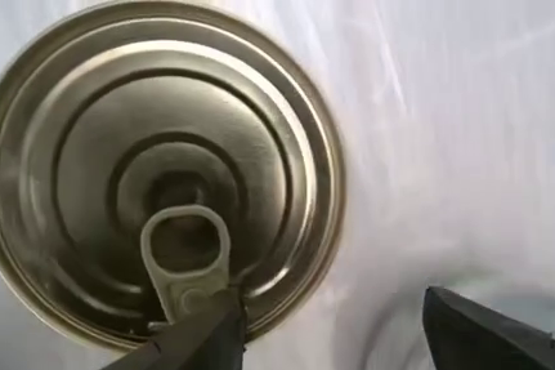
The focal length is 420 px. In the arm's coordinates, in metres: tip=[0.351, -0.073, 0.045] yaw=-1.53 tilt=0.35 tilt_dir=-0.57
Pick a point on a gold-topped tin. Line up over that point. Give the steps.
Gold-topped tin: at (157, 170)
Spot straight below the gripper: (308, 277)
Offset right in the image ≈ -0.051 m
Offset up in the image ≈ 0.037 m
Image right, in the arm's axes = (cos(yaw), sin(yaw)) = (cos(-1.53), sin(-1.53)) = (0.041, -0.999)
Image up, in the arm's axes = (-sin(yaw), cos(yaw)) = (0.999, 0.041)
Move = offset right * image right + offset up * image up = -0.051 * (0.041, -0.999) + 0.037 * (0.999, 0.041) = (0.035, 0.052) m
Target = tip + move = (0.351, -0.073) + (0.035, 0.052) = (0.386, -0.021) m
Length of the move = sqrt(0.035^2 + 0.052^2) = 0.063 m
Already lined up (within 0.02 m)? 0.063 >= 0.02, so no
